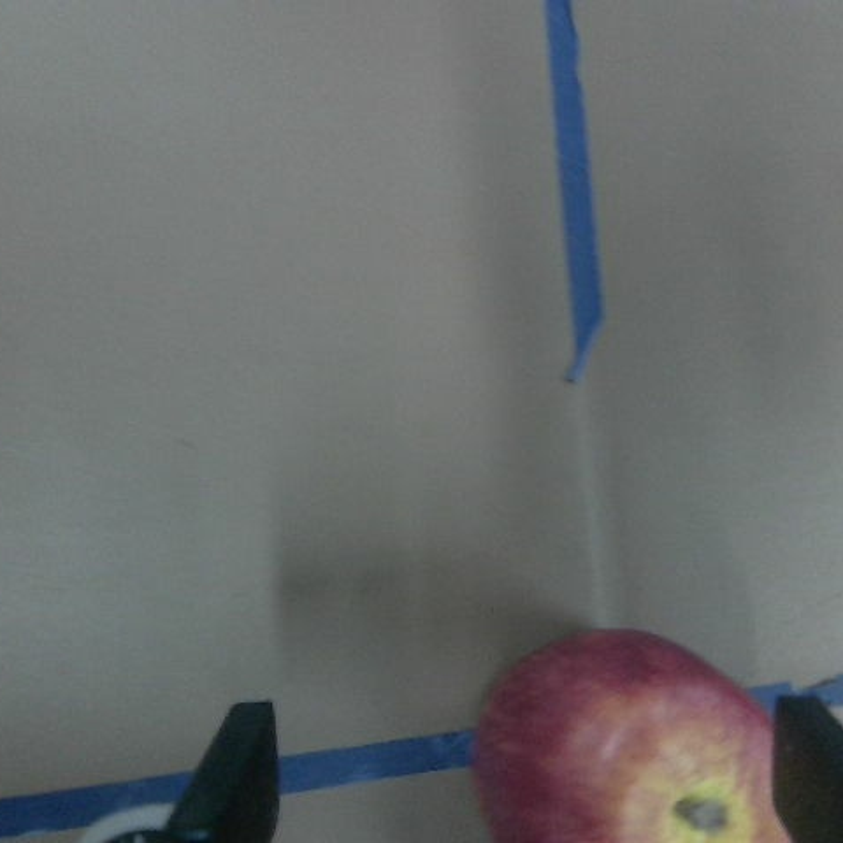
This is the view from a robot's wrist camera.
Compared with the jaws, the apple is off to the right.
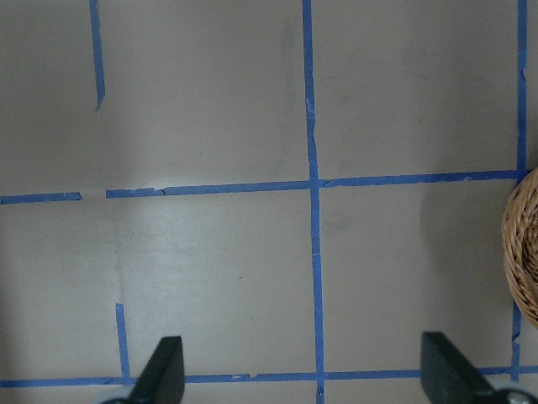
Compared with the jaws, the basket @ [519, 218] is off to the right.
